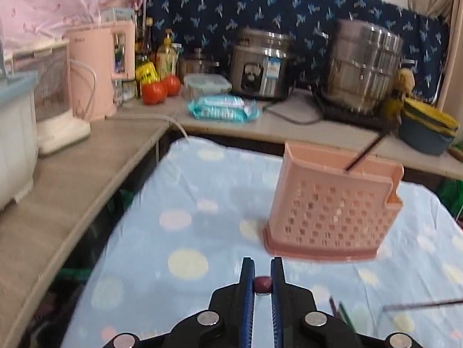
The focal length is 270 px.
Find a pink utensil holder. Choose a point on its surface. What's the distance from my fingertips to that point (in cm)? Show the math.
Where the fingertips would meet: at (262, 264), depth ≈ 13.1 cm
Pink utensil holder: at (335, 207), depth ≈ 33.9 cm
Ahead = object depth − fingertip depth = 33.9 − 13.1 = 20.8 cm
Right of the fingertips ≈ 9.3 cm
Down from the fingertips ≈ -1.6 cm
Straight-line distance = √(ahead² + right² + down²) = √(20.8² + 9.3² + (-1.6)²) = 22.8 cm
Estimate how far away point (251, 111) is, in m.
0.77
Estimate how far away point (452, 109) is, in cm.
105.4
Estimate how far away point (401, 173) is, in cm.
38.0
